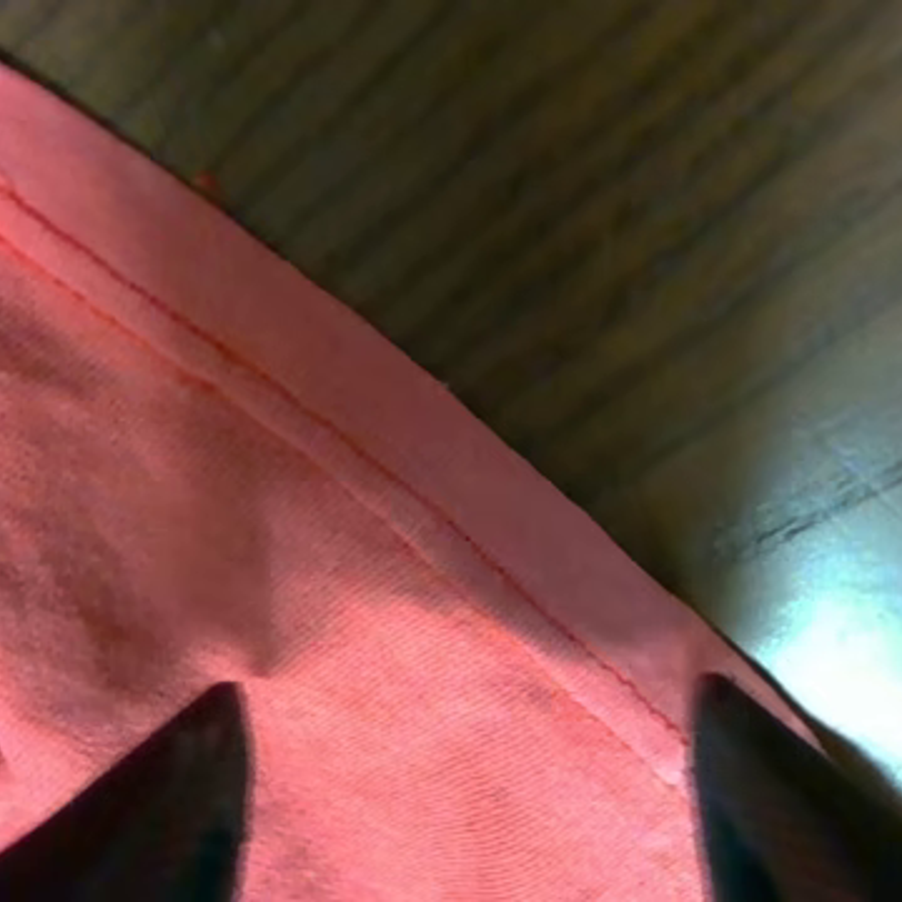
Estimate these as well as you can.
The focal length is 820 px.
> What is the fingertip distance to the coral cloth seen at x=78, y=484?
The gap is 5.5 cm.
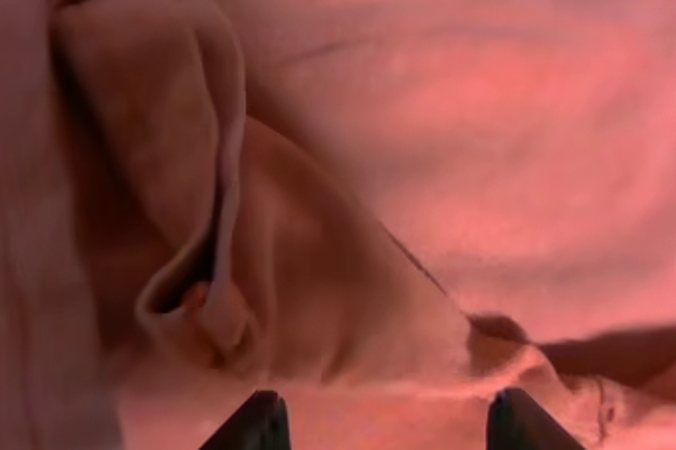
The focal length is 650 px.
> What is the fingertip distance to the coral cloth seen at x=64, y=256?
The gap is 6.0 cm.
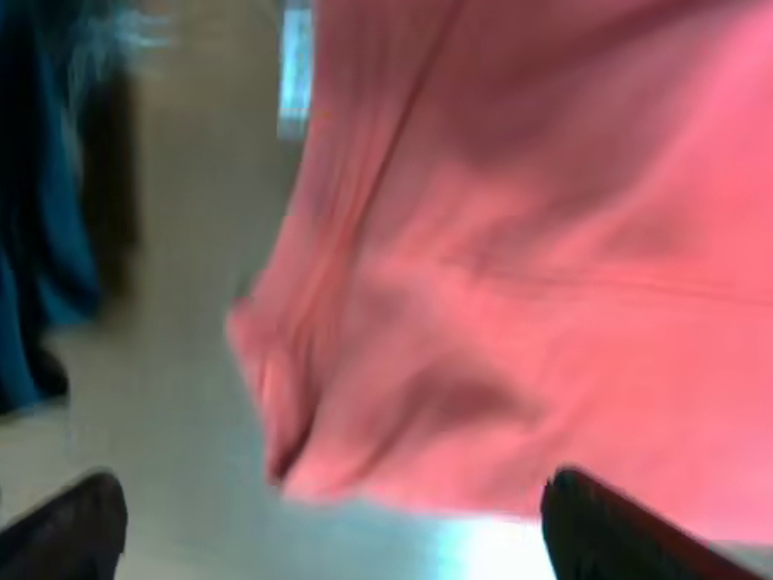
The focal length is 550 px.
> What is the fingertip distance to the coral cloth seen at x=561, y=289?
The gap is 11.4 cm.
